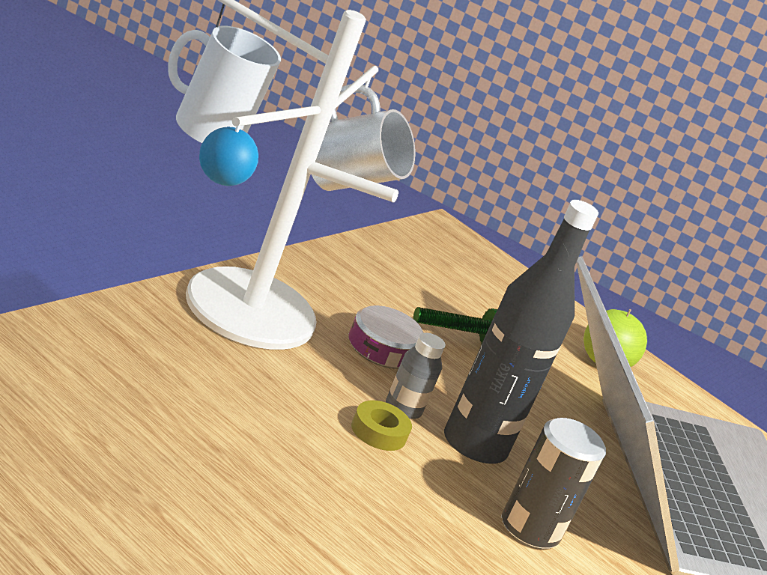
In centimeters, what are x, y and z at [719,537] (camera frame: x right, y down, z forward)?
(36.3, 27.1, 160.1)

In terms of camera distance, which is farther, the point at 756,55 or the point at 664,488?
the point at 756,55

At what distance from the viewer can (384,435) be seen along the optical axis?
1537mm

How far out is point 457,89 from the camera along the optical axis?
172.92 inches

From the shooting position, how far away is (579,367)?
1.853 meters

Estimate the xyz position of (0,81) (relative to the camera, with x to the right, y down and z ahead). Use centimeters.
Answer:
(-108.9, -58.7, 420.7)

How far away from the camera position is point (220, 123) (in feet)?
5.250

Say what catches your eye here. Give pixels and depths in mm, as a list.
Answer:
- can [383,335]: 1681 mm
- bolt [455,320]: 1783 mm

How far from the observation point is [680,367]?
4.128 meters

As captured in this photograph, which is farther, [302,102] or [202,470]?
[302,102]

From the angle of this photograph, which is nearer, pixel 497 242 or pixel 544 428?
pixel 544 428

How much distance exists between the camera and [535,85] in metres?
4.294

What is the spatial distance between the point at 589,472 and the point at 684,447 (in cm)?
33.5

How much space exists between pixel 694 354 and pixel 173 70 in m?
2.864

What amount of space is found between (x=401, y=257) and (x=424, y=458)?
0.443 meters

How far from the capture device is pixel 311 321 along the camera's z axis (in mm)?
1694

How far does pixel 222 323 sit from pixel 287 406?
0.436 ft

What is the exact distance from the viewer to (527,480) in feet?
4.819
